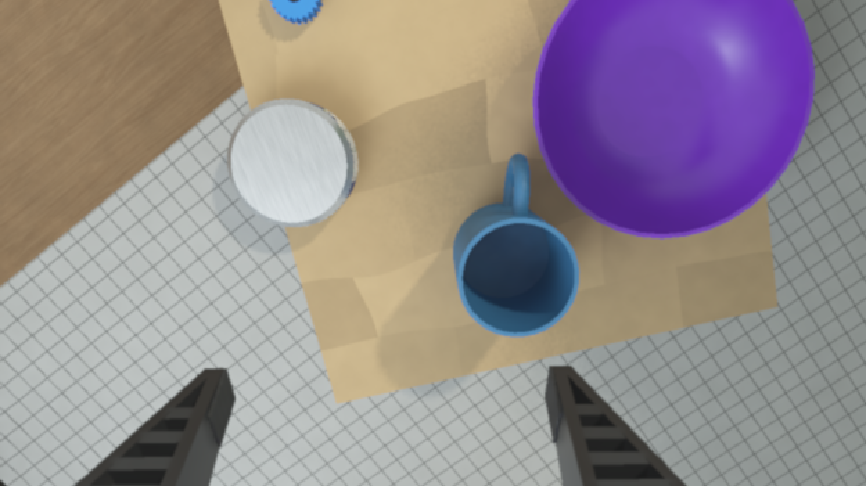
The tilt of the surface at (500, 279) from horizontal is 0°.
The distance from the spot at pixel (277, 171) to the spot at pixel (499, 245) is 16.6 centimetres.
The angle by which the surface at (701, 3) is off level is 44°.
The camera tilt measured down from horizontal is 81°.
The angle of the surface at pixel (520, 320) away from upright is 0°.
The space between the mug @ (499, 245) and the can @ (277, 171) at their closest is 8.2 centimetres.
